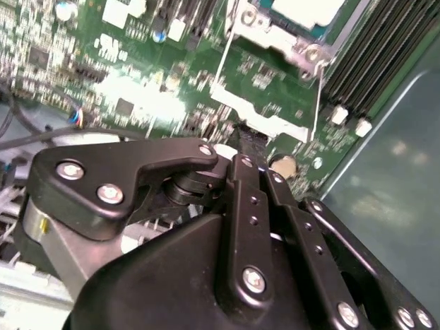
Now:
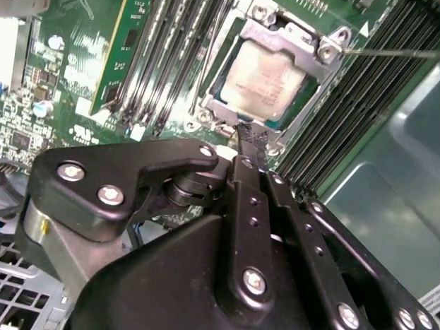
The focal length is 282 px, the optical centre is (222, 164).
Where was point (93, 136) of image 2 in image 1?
[121, 49]
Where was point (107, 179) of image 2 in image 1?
on the gripper
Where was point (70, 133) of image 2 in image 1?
[96, 46]
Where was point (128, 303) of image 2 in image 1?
on the gripper
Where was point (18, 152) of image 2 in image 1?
[34, 72]
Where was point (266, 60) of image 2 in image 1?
out of view
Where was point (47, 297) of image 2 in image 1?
hidden
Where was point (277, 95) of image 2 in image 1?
out of view
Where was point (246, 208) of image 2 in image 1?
on the gripper
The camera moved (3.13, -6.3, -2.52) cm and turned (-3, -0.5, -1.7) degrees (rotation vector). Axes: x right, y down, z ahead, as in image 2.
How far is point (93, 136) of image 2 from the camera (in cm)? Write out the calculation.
Same point in image 1: (121, 49)
Lens distortion: small
With the camera's turn undone = (121, 49) rotated by (3, 0.5, 1.7) degrees = (125, 29)
Shift in y = 29 − 136 = -107 px
Pixels from centre = 29 − 164 = -135 px
Depth = (focal length × move down − pixels from centre × move ahead) ÷ shift = (282 × (-6.3) − (-135) × (-2.52)) ÷ (-107) = (-1776.6 − 340.2) ÷ (-107) = -2116.8 ÷ (-107) = 19.8 cm
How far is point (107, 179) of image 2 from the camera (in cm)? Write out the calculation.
Same point in image 1: it moves with the camera, so can't triangulate
Estimated depth ≈ 7.5 cm
